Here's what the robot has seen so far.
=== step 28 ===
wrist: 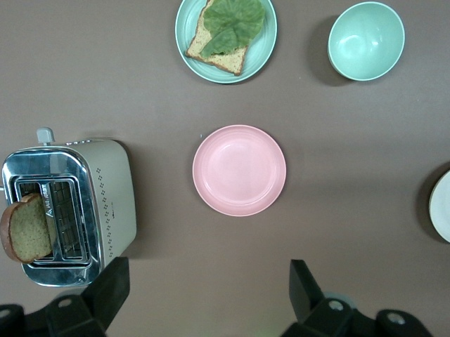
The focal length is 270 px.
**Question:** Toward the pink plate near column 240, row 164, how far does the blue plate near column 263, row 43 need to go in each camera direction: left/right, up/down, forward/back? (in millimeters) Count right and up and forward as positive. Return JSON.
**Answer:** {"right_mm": -44, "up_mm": -240, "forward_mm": 58}

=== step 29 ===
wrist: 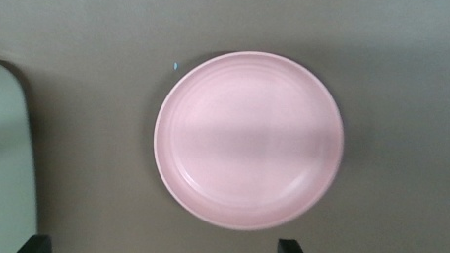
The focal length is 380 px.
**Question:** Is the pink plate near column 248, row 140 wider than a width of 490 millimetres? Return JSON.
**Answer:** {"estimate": false}

